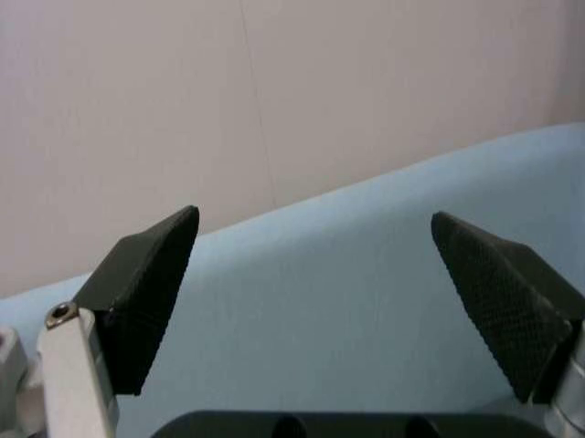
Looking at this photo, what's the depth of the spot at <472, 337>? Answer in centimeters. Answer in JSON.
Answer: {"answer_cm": 57.7}
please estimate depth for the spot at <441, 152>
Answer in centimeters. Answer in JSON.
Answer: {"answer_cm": 67.4}
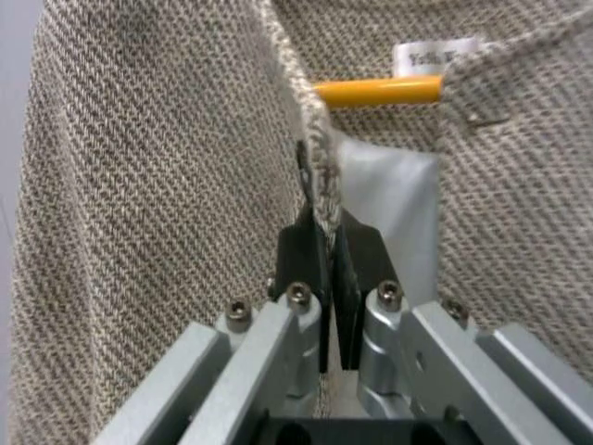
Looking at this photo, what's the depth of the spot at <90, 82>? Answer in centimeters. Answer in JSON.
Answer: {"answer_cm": 16.1}
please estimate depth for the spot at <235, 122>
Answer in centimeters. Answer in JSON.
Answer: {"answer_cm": 17.1}
